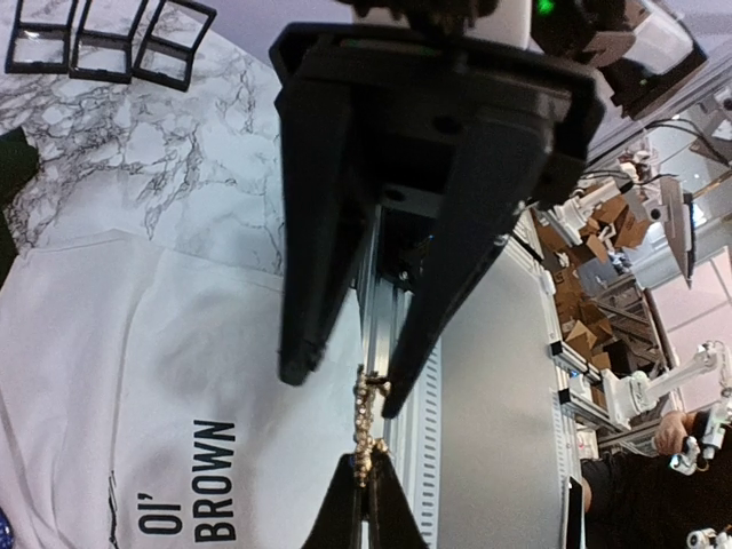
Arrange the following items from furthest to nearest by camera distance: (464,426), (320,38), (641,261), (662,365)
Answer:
(641,261) > (662,365) > (464,426) > (320,38)

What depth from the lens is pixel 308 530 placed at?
10.09 inches

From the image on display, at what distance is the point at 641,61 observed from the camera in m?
0.25

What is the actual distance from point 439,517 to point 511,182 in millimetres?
404

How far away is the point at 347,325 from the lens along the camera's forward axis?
1.240 feet

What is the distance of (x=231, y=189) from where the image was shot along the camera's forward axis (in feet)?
1.20

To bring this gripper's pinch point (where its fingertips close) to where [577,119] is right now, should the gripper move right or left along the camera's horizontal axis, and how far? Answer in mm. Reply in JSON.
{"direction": "right", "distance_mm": 59}

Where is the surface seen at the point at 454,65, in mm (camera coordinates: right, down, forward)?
(23, -51, 88)

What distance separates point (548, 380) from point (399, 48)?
73.1 centimetres

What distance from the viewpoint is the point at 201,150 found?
361mm

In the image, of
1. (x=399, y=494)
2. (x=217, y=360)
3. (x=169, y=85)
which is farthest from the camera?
(x=169, y=85)

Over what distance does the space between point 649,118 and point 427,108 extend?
70.4 cm

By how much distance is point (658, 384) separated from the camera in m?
0.73

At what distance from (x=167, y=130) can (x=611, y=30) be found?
37.6 centimetres

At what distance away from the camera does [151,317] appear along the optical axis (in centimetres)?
25.4

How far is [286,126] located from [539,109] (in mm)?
63

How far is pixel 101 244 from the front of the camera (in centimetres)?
25.0

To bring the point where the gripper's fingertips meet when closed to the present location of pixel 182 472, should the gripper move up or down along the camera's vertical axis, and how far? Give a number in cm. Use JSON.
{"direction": "down", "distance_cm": 8.4}

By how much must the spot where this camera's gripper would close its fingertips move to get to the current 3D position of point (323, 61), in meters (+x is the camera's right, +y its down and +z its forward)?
(-0.011, -0.108, 0.002)

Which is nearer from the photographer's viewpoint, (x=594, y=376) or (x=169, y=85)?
(x=169, y=85)

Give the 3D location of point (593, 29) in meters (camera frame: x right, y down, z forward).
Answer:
(0.106, -0.110, 0.134)

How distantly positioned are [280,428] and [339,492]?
23.2cm

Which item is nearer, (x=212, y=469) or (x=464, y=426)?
(x=212, y=469)

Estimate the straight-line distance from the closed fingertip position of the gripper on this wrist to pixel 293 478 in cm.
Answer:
21.6

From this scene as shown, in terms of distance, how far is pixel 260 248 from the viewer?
0.36 meters

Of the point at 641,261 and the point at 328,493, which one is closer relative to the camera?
the point at 328,493

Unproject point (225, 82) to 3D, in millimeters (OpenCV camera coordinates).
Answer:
(-171, -232, 430)
